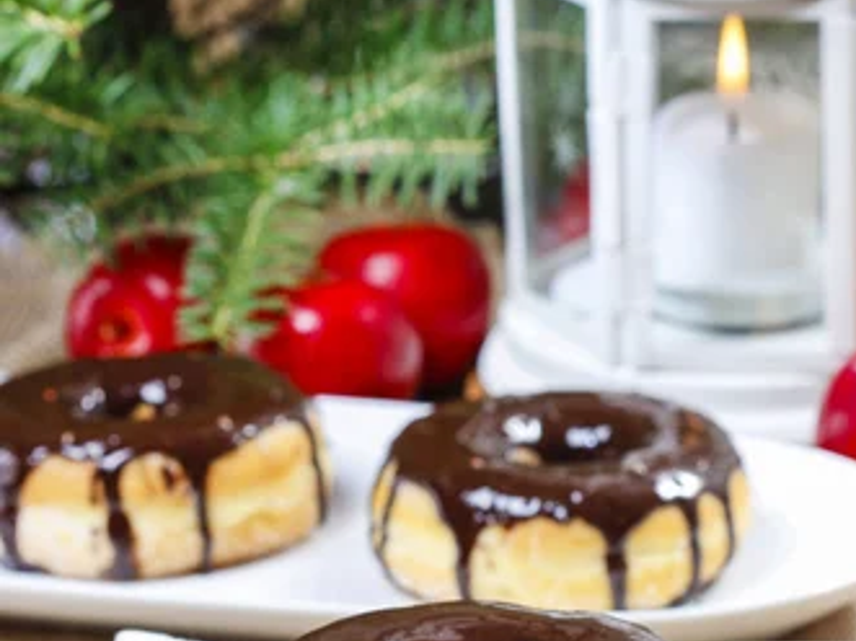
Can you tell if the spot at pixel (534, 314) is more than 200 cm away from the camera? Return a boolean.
false

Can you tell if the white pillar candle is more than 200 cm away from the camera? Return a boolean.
false

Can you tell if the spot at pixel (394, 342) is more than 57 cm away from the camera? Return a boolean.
true

